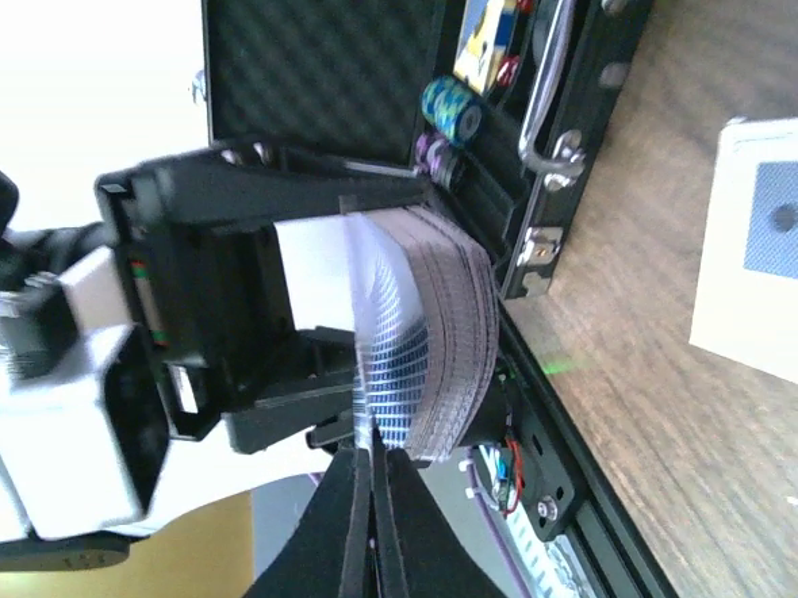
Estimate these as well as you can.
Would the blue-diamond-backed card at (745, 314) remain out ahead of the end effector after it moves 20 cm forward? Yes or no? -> no
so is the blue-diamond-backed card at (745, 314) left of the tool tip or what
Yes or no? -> no
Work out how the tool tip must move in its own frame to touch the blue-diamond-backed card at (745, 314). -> 14.1 cm right, 2.1 cm down and 10.4 cm forward
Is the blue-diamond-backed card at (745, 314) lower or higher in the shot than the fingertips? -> higher
